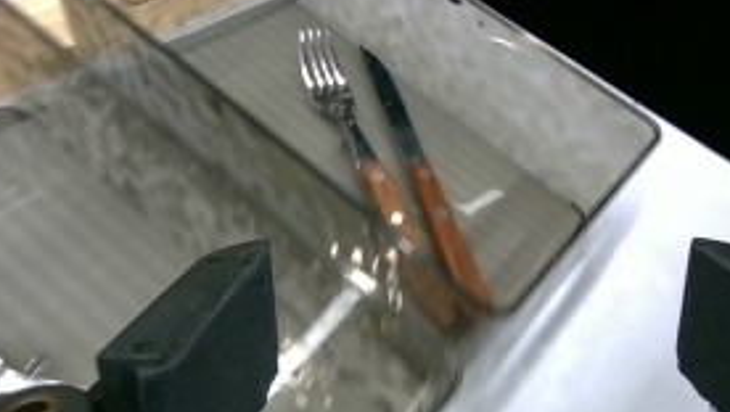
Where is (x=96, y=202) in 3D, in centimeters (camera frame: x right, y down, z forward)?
(-12.6, -0.1, 28.8)

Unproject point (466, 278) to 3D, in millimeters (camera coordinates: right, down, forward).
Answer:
(51, 36, 281)

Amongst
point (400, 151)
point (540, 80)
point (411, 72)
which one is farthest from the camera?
point (411, 72)

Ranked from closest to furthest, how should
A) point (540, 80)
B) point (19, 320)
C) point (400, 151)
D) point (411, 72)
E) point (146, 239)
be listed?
point (19, 320) < point (146, 239) < point (540, 80) < point (400, 151) < point (411, 72)

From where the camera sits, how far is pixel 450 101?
35.7 centimetres

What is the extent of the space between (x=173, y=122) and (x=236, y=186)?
9.1 cm

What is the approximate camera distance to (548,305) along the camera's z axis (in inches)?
11.33

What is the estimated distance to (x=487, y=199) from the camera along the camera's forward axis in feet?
1.064

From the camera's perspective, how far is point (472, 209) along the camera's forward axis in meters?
0.318

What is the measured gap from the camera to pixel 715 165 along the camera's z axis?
14.67 inches

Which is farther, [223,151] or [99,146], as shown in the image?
[99,146]

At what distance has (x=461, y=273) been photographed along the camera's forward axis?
28.1 centimetres

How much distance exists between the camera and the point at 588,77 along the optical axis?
11.22 inches

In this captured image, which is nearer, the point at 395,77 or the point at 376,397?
the point at 376,397

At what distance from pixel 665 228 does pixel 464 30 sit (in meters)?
0.170

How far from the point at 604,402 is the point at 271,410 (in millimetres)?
154

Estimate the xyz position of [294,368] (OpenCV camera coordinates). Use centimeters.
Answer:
(-2.9, 7.0, 24.8)

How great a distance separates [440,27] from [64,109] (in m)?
0.198

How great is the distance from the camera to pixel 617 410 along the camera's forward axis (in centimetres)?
25.7

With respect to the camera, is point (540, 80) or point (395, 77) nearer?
point (540, 80)

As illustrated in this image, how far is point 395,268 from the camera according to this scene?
21.2 cm

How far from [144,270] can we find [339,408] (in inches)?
4.25
